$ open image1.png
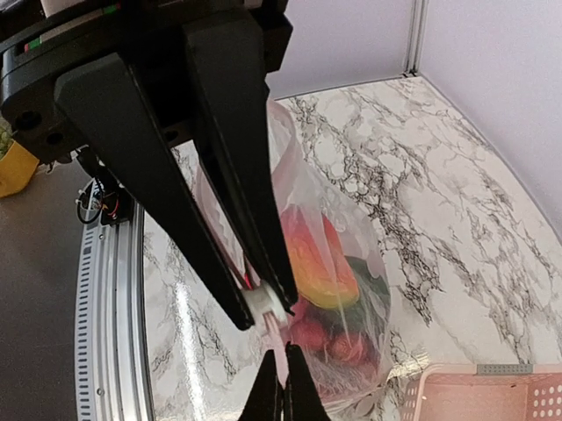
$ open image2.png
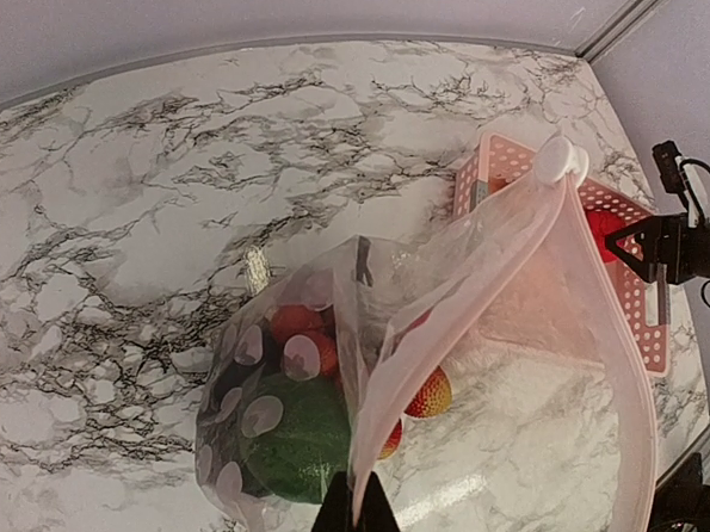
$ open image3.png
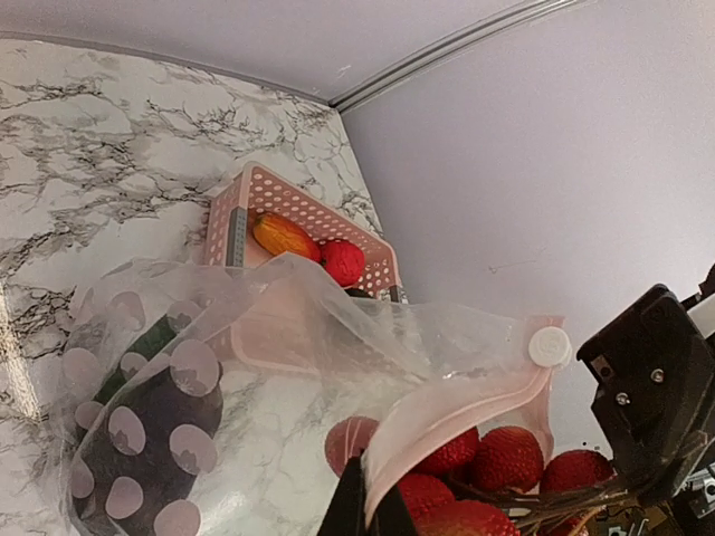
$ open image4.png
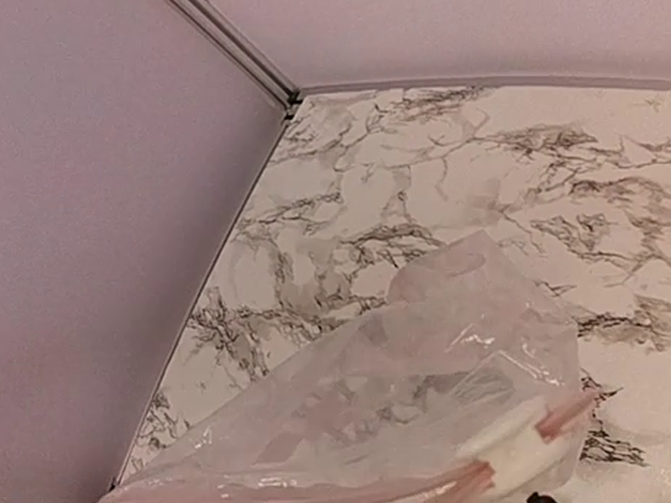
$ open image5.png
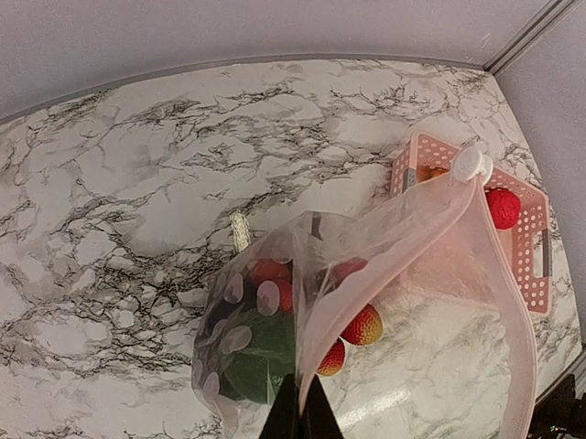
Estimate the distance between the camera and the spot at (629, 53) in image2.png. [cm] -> 54.5
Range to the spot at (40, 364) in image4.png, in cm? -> 57.6
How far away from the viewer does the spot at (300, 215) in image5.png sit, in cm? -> 38.6
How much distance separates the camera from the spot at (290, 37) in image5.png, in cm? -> 44.2
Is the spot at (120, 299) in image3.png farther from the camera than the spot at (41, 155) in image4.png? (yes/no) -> no
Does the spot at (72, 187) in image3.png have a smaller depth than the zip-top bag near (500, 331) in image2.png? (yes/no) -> yes
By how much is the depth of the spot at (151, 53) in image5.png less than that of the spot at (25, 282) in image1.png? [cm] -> 7.2
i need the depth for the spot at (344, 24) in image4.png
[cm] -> 57.7
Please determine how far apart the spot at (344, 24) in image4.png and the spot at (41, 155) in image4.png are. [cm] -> 40.6
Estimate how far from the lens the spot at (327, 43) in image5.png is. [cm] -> 47.1
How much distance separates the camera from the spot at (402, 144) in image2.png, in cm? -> 43.4
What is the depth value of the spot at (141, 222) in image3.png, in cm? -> 32.8
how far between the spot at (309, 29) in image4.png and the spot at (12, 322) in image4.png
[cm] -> 53.3
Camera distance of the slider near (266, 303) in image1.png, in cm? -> 8.0
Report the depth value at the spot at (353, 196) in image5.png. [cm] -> 41.8
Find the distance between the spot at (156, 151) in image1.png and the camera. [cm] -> 6.4
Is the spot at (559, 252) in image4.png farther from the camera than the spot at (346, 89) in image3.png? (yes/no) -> no
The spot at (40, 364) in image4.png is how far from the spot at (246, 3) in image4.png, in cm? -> 54.7
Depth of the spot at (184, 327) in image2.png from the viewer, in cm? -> 32.9
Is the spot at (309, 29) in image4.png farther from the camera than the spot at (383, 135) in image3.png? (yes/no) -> no
